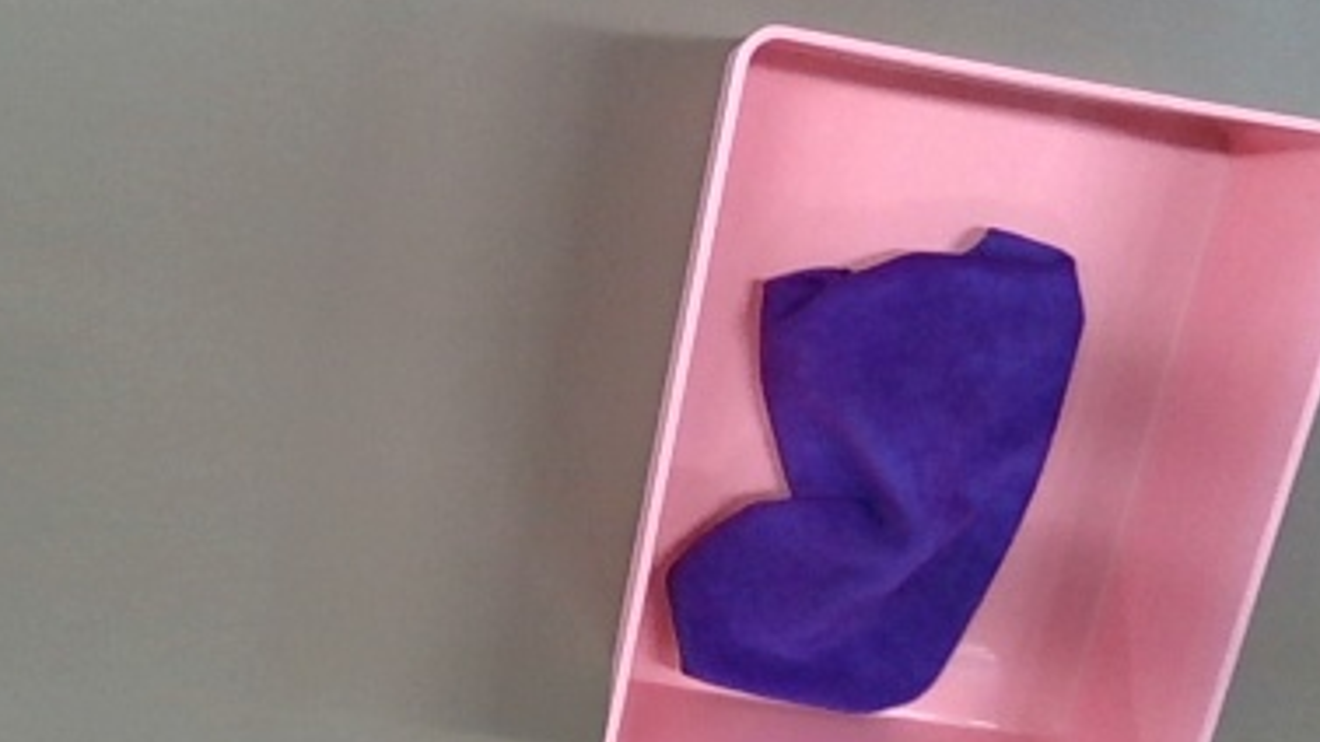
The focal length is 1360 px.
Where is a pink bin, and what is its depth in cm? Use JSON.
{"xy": [1216, 225], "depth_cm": 57.8}
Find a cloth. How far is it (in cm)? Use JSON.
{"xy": [919, 365], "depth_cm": 57.1}
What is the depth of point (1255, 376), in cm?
53.2
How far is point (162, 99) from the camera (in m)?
0.564
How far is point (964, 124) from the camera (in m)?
0.568
